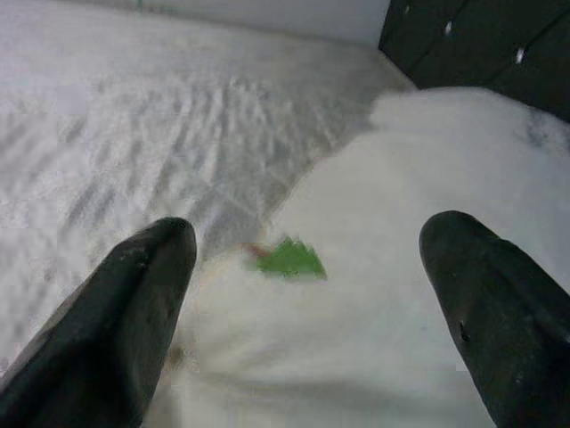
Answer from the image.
Out of the surface at (542, 141) and the surface at (393, 251), which is closer in? Answer: the surface at (393, 251)
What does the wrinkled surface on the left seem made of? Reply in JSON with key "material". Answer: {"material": "fabric"}
Is the small green tag at (289, 259) or the pillow at (427, 178) the nearer one? Answer: the small green tag
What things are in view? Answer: Small green item, white fabric, textured bedspread, dark studded panel, pale wall, black gripper fingers
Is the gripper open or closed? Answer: The gripper is open.
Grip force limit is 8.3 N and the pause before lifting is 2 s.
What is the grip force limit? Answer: The grip force limit is 8.3 N.
